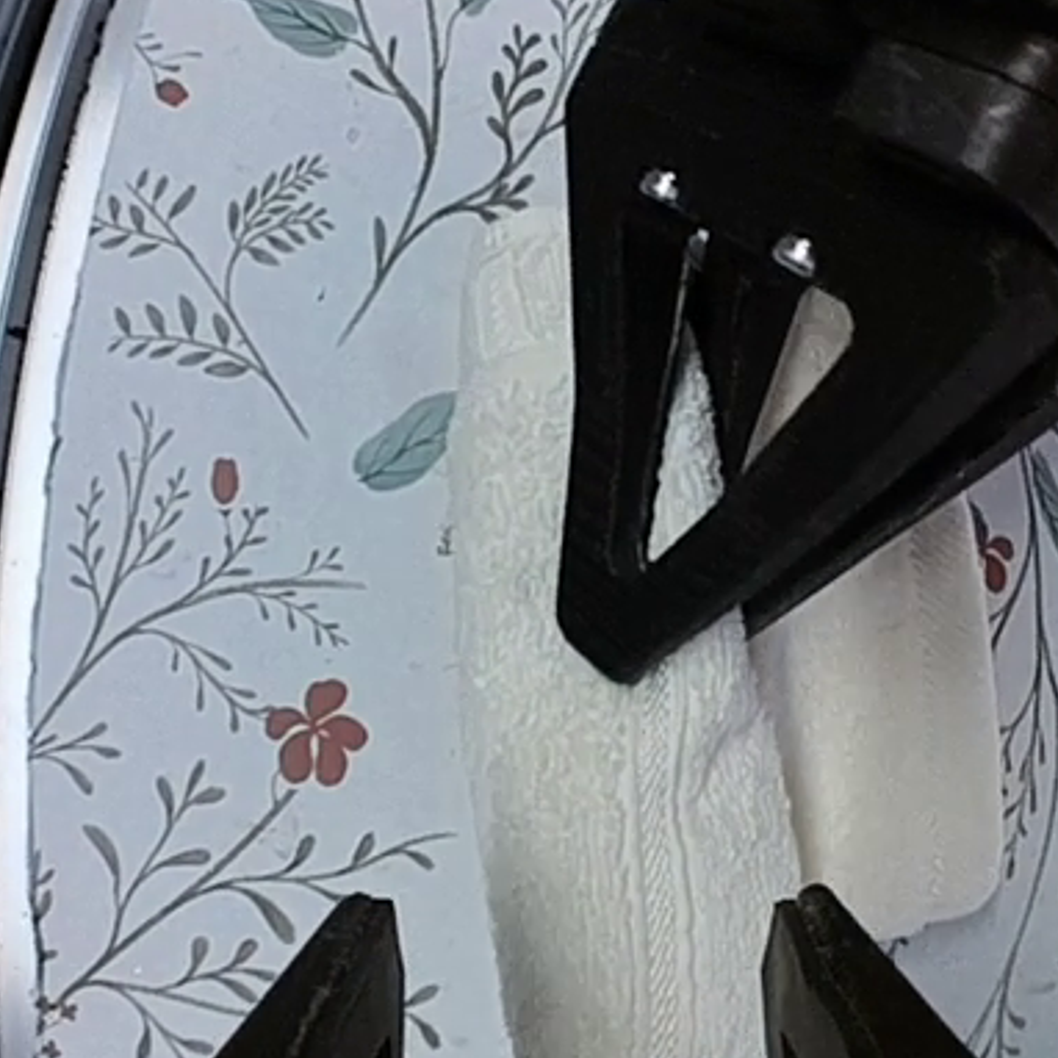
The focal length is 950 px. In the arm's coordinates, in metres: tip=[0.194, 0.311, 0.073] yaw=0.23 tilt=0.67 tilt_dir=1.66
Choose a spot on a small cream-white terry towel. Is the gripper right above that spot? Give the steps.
Small cream-white terry towel: pixel (638, 823)
Going straight down, the gripper lands at: (564, 886)
Error right in the image ≈ 0.010 m
Error up in the image ≈ 0.008 m
Image right, in the arm's axes = (cos(yaw), sin(yaw)) = (cos(0.23), sin(0.23)) = (0.974, 0.228)
Image up, in the arm's axes = (-sin(yaw), cos(yaw)) = (-0.228, 0.974)
Move = error right × image right + error up × image up = 0.010 × (0.974, 0.228) + 0.008 × (-0.228, 0.974) = (0.008, 0.010) m
New position = tip + move = (0.194, 0.311) + (0.008, 0.010) = (0.202, 0.321) m
Length of the move = √(0.008² + 0.010²) = 0.013 m
Lined up (within 0.02 m)? 0.013 < 0.02, so yes
